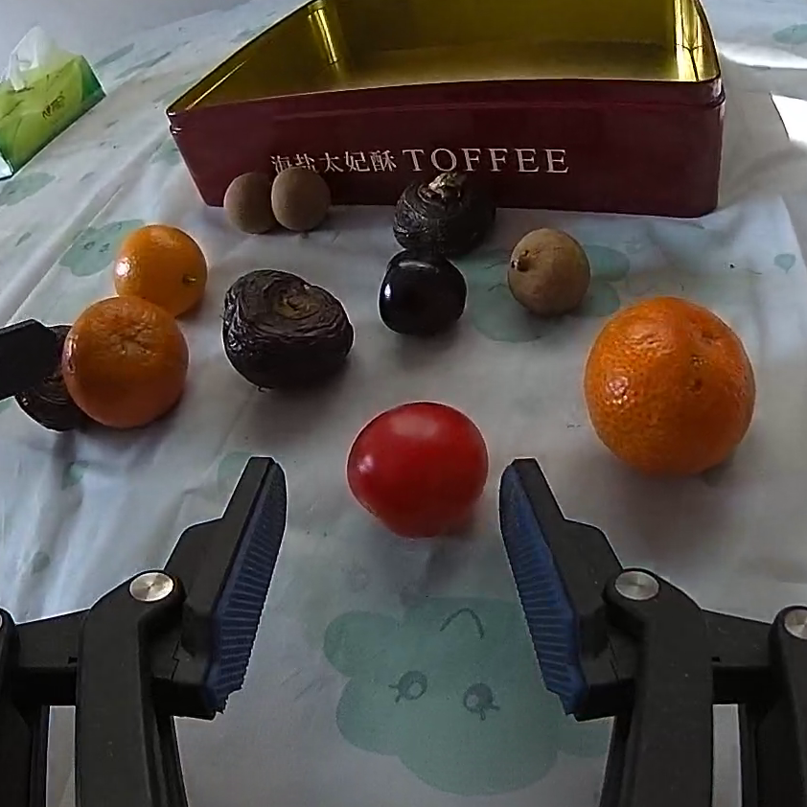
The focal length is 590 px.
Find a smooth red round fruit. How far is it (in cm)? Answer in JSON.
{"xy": [418, 465], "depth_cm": 12.0}
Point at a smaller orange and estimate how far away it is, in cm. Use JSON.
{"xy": [162, 265], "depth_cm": 20.1}
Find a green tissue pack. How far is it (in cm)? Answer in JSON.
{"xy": [45, 88], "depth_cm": 44.3}
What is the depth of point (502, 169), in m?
0.204
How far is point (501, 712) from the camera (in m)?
0.099
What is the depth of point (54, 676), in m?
0.061
